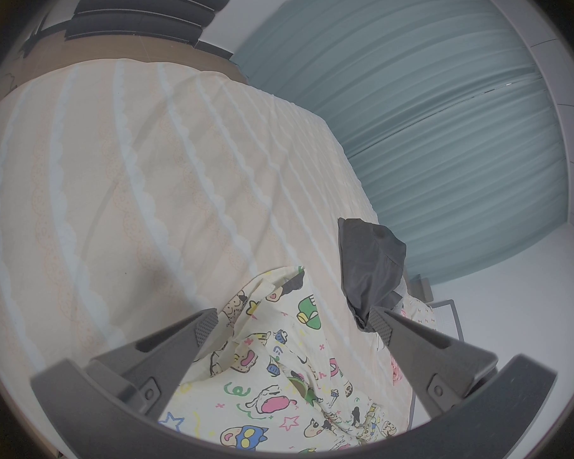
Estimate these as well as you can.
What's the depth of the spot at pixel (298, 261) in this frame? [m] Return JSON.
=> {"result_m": 0.265}
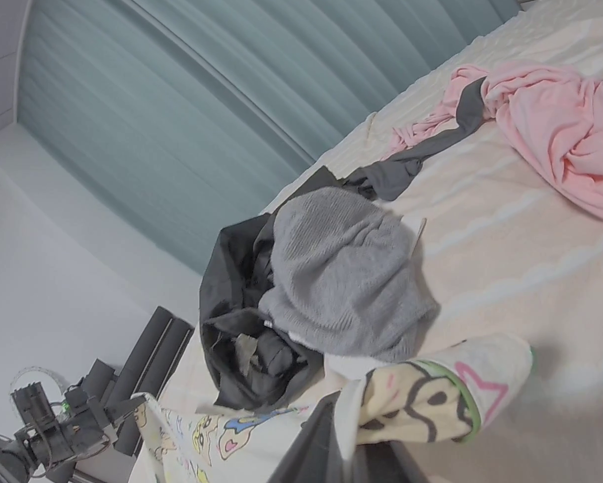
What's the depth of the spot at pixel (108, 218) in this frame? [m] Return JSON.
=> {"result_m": 2.049}
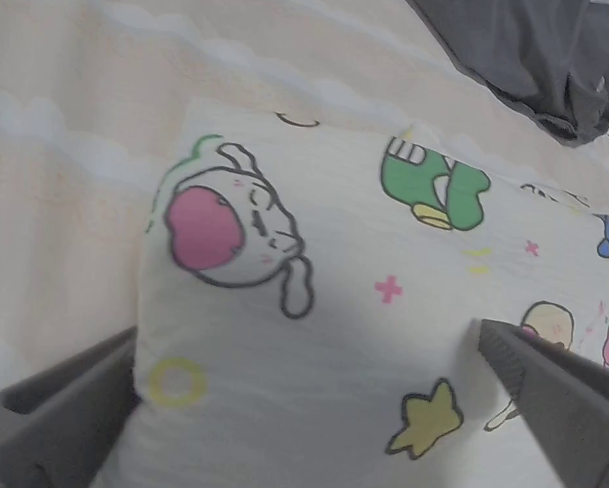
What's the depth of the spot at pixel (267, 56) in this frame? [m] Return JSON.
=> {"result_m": 0.152}
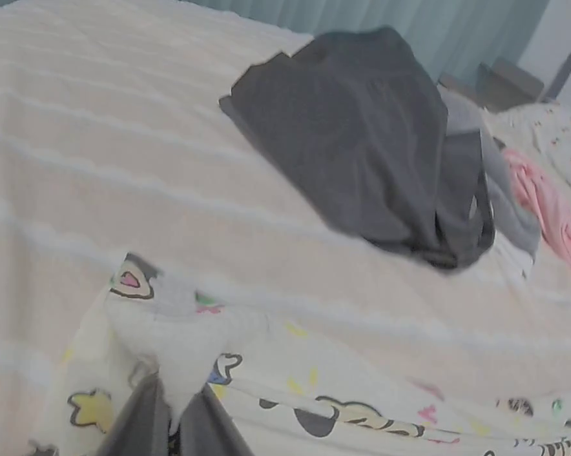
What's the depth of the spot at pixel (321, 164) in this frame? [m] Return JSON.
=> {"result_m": 0.294}
